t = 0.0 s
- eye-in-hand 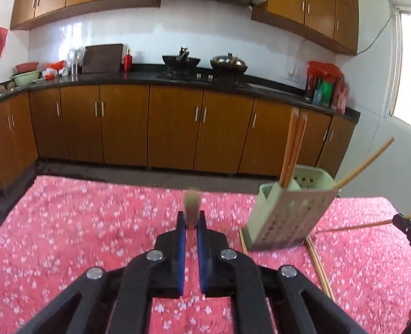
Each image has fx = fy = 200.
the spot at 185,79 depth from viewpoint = 1.30 metres
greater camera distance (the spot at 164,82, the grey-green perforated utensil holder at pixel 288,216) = The spot at 164,82
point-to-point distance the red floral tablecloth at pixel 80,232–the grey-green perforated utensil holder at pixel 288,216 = 0.34 metres
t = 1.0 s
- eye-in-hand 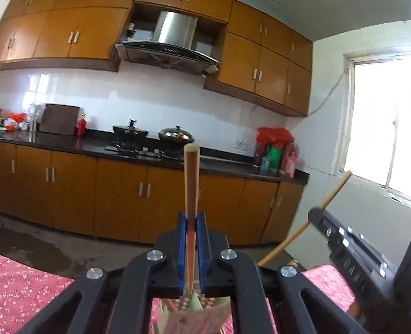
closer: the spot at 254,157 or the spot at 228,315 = The spot at 228,315
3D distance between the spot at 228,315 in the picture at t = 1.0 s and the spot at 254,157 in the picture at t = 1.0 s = 1.97 metres
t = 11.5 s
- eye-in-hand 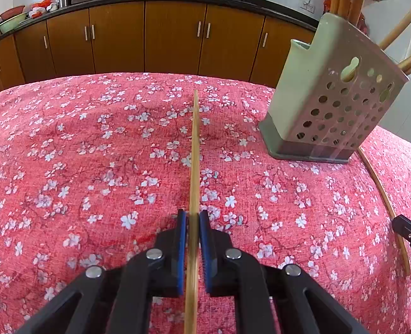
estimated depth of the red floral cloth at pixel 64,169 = 0.13 metres
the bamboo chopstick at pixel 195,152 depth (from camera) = 0.15 metres
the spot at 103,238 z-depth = 0.11 metres
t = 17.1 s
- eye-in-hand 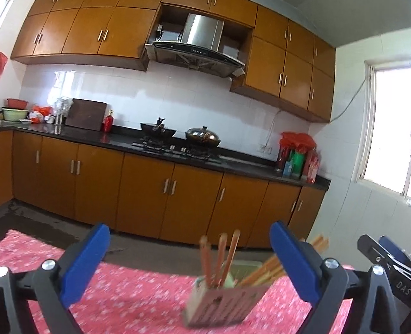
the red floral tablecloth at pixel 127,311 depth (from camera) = 0.27 metres
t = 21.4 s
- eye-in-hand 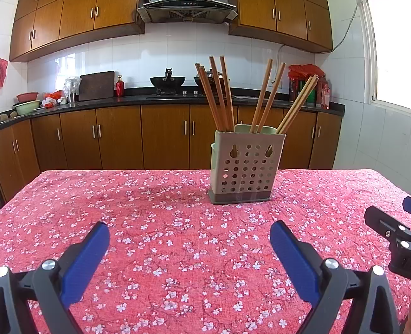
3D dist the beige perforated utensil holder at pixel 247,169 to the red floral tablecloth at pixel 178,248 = 0.18 metres
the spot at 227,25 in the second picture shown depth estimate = 1.44 metres
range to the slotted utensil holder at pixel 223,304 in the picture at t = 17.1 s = 0.27 metres
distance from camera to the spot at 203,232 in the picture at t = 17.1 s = 1.57 metres
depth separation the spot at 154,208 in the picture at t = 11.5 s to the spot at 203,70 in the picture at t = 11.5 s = 1.11 metres
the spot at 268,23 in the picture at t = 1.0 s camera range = 1.54 metres
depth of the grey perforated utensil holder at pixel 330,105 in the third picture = 0.13 metres
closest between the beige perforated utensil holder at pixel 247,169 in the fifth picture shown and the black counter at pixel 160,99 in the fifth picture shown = The beige perforated utensil holder
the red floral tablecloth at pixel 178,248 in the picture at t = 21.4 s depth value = 0.26 metres
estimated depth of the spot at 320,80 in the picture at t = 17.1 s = 1.70 metres
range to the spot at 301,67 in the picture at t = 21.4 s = 1.78 metres
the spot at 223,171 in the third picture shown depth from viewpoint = 0.16 metres
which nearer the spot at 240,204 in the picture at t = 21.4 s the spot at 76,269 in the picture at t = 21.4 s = The spot at 76,269 in the picture at t = 21.4 s
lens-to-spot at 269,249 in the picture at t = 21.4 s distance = 0.26 metres
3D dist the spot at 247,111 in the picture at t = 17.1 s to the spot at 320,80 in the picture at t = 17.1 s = 0.93 metres
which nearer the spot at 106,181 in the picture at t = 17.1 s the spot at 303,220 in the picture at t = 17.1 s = The spot at 106,181 in the picture at t = 17.1 s
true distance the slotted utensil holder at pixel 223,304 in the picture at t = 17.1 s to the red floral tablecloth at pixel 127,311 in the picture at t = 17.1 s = 0.18 metres
